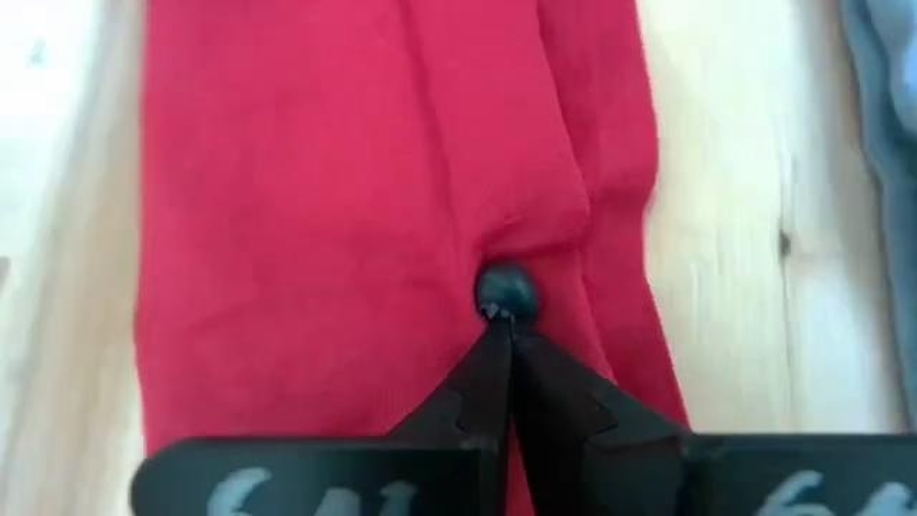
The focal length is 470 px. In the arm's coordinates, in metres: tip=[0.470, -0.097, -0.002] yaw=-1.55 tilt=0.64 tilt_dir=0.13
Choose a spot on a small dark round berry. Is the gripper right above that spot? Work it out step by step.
Small dark round berry: pixel (505, 293)
Where the gripper would land: (506, 345)
Error right in the picture ≈ 0.000 m
Error up in the picture ≈ 0.011 m
Picture right, in the arm's axes = (cos(yaw), sin(yaw)) = (cos(-1.55), sin(-1.55)) = (0.021, -1.000)
Picture up, in the arm's axes = (-sin(yaw), cos(yaw)) = (1.000, 0.021)
Move = error right × picture right + error up × picture up = 0.000 × (0.021, -1.000) + 0.011 × (1.000, 0.021) = (0.011, 0.000) m
New position = tip + move = (0.470, -0.097) + (0.011, 0.000) = (0.481, -0.097) m
Distance to move = √(0.011² + 0.000²) = 0.011 m
Lined up (within 0.02 m)? 0.011 < 0.02, so yes
